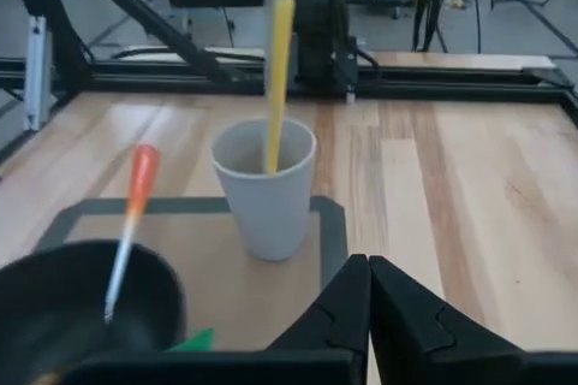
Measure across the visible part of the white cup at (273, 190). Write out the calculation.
Physical span ~ 6.6 cm
Endpoints: (224, 190), (310, 190)
Span in the image = 310 - 224 = 86 px
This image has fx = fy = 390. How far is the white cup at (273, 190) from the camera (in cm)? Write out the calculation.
Distance from the camera = focal length * physical span / span in the image = 390 * 6.6 / 86 = 29.9 cm
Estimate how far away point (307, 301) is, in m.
0.319
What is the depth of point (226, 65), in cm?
58.7
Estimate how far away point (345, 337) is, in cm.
6.2
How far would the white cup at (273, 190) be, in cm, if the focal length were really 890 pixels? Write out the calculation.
Distance from the camera = focal length * physical span / span in the image = 890 * 6.6 / 86 = 68.3 cm
